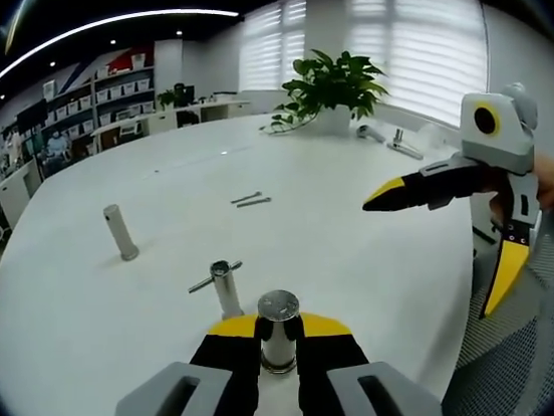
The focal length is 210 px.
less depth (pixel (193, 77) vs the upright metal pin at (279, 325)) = upright metal pin at (279, 325)
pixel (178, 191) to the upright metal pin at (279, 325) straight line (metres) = 0.322
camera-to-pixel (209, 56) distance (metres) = 4.125
